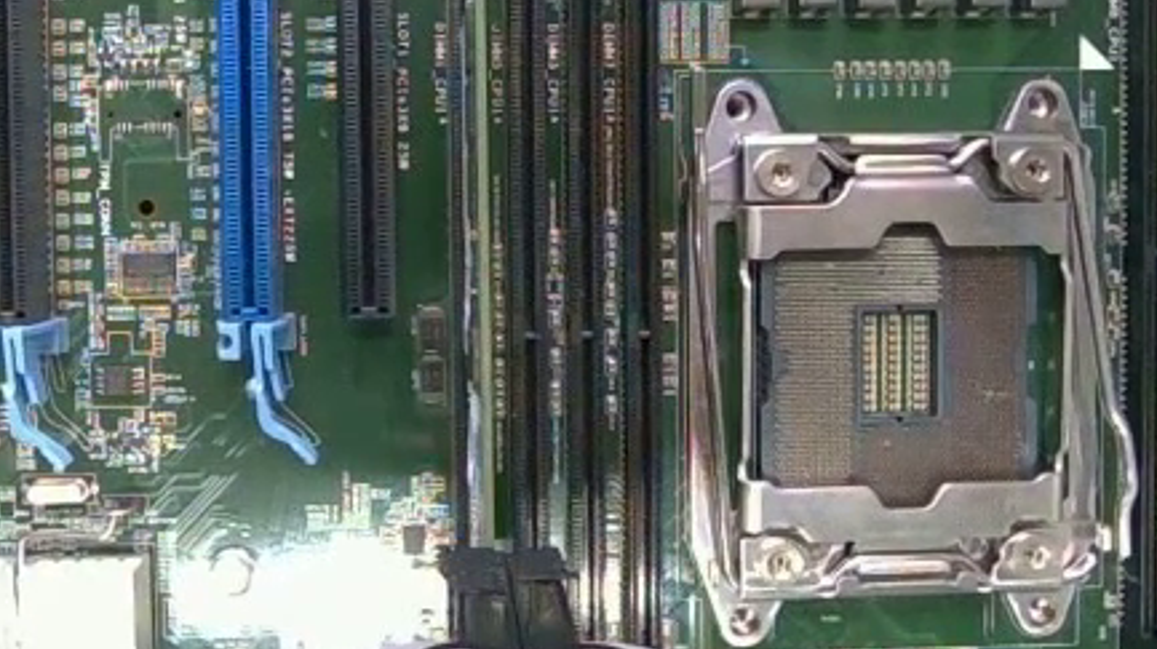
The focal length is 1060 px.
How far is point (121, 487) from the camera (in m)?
0.189
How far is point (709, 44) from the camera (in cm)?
19.1
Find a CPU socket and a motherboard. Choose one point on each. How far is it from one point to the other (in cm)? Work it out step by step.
CPU socket: at (901, 401), depth ≈ 19.2 cm
Motherboard: at (284, 100), depth ≈ 18.9 cm
Offset across the image ≈ 12.5 cm
Depth offset = 19.2 − 18.9 = 0.3 cm
Distance = √(offset across the image² + depth offset²) = √(12.5² + 0.3²) = 12.5 cm
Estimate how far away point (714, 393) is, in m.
0.190
